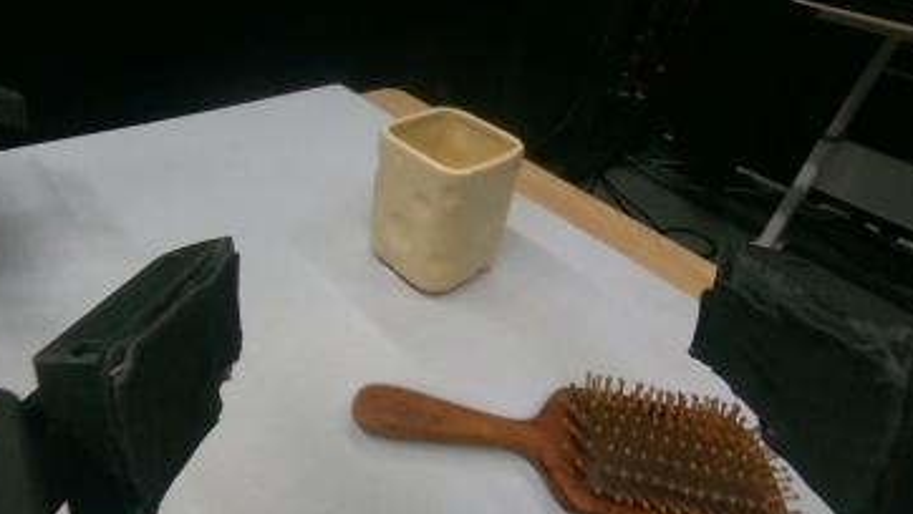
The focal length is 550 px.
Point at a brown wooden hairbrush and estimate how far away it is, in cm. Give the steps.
Pixel: (588, 452)
Opposite edges: (356, 398), (786, 488)
Size in pixels = √((786 - 356)² + (488 - 398)²) = 439 px
Actual size ≈ 24.1 cm
Depth = focal length · actual size / size in pixels = 550 · 24.1 / 439 = 30.2 cm
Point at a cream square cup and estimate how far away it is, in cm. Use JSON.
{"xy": [445, 200], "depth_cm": 35.5}
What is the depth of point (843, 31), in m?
1.332
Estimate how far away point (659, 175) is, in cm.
196.3
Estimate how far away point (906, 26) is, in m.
0.919
